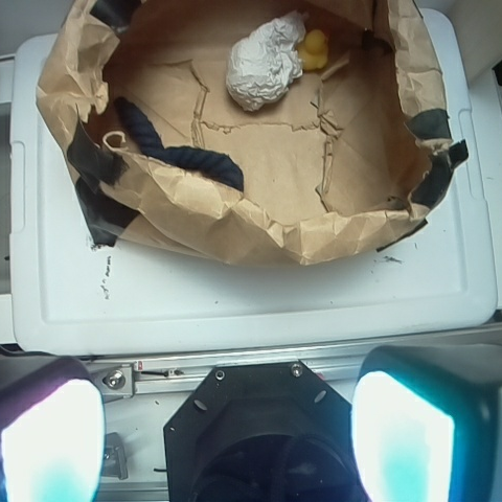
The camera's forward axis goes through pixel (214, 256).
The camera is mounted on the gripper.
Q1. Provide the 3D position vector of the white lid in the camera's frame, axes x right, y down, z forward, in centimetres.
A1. [2.2, 3.9, 28.1]

